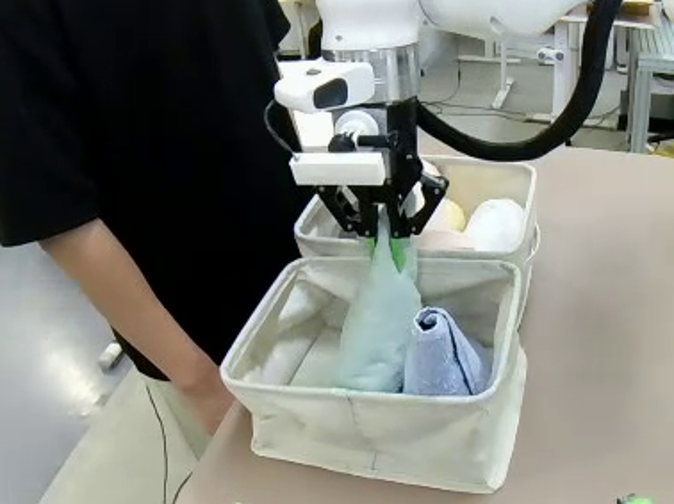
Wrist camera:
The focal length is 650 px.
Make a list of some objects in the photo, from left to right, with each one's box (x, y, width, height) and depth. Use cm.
1. beige fabric storage bin: [221, 258, 305, 235], 76.3 cm
2. beige fabric storage bin: [294, 155, 246, 160], 89.9 cm
3. rolled blue towel: [403, 308, 87, 89], 54.8 cm

